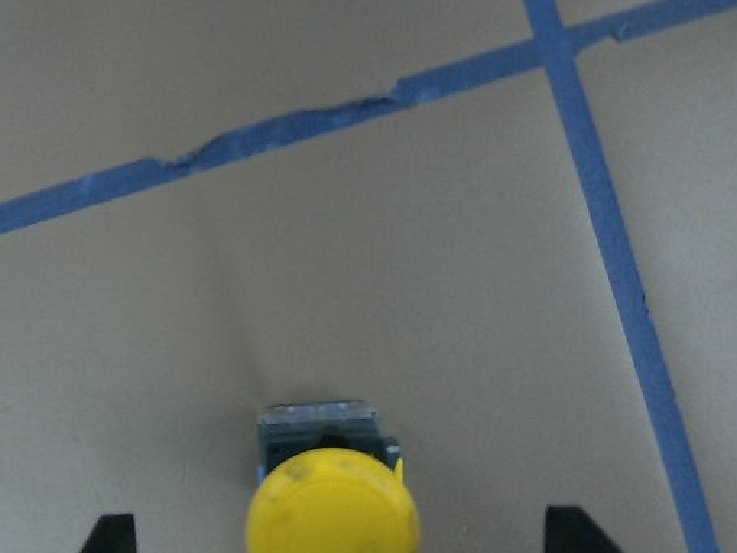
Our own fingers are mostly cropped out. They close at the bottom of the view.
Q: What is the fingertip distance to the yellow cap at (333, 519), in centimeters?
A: 1.9 cm
